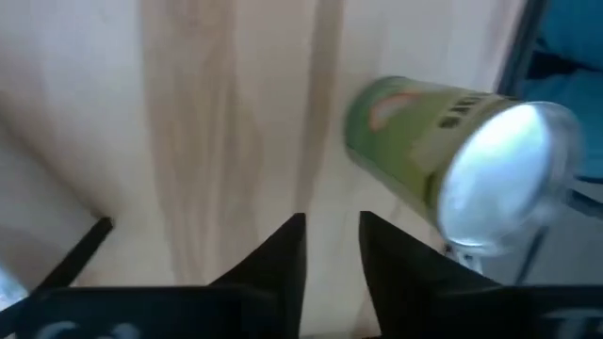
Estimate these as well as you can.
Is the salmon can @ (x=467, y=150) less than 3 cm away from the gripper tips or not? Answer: no
